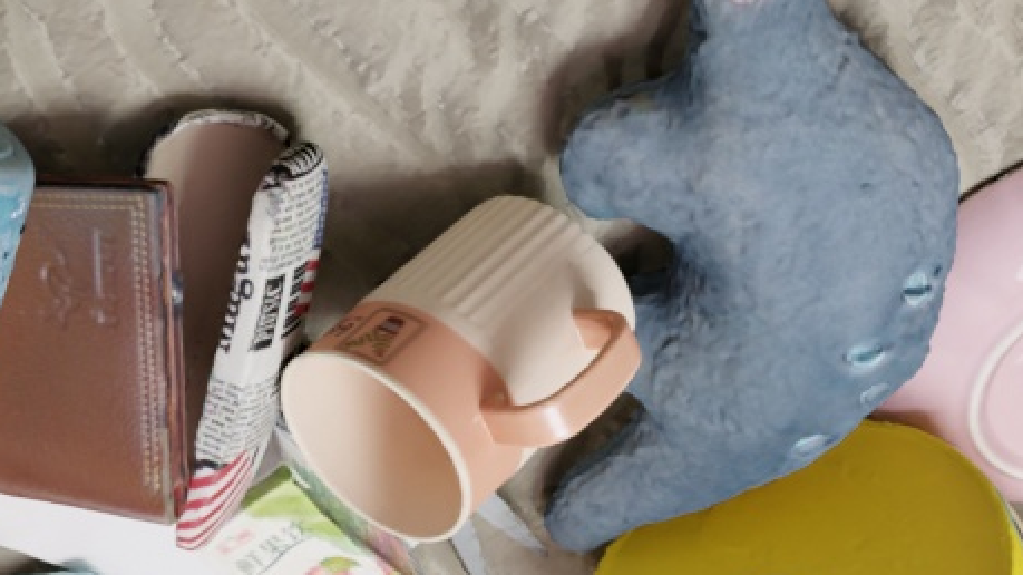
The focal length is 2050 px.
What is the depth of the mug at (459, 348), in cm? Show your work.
Endpoints: (323, 486), (607, 250)
Physical size ≈ 13.0 cm
Apparent size = √((607 − 323)² + (486 − 250)²) = 369 px
Depth = focal length × physical size ÷ apparent size = 2050 × 13.0 ÷ 369 = 72.2 cm
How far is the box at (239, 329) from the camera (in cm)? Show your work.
Endpoints: (189, 111), (223, 527)
Physical size ≈ 15.0 cm
Apparent size = √((223 − 189)² + (527 − 111)²) = 417 px
Depth = focal length × physical size ÷ apparent size = 2050 × 15.0 ÷ 417 = 73.7 cm
